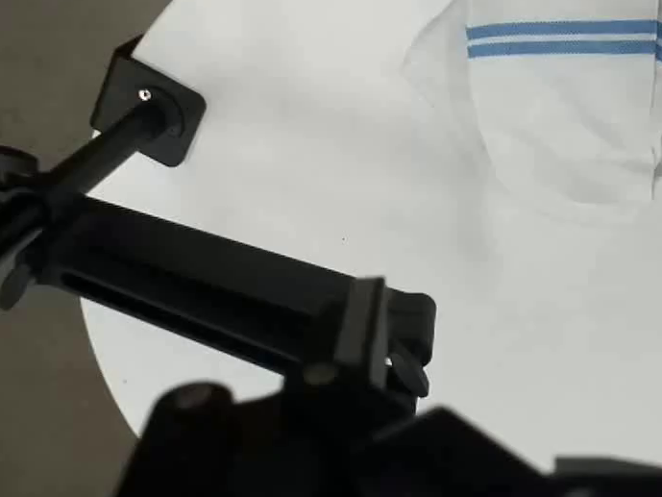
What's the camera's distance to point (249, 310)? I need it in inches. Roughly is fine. 17 in.
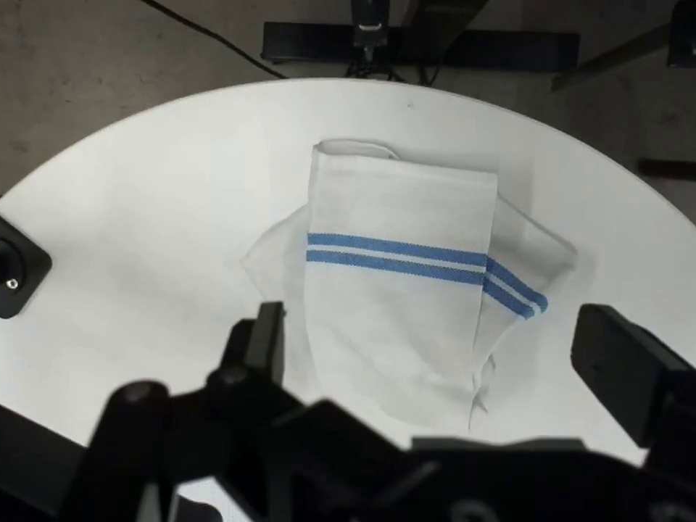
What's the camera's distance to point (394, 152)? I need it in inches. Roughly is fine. 18 in.
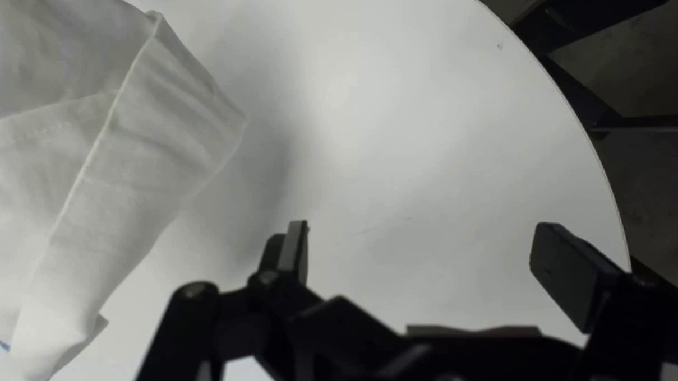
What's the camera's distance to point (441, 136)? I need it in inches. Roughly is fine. 16 in.
